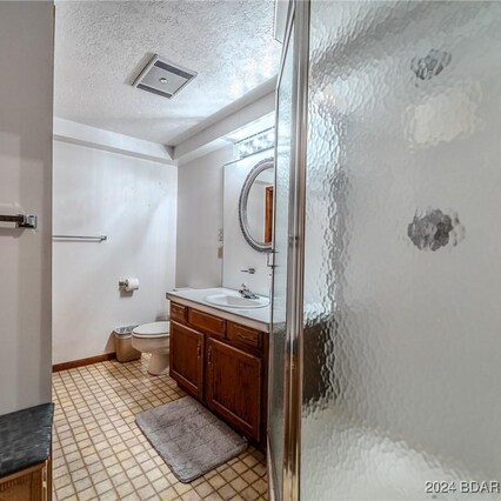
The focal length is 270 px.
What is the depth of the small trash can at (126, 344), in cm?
280.7
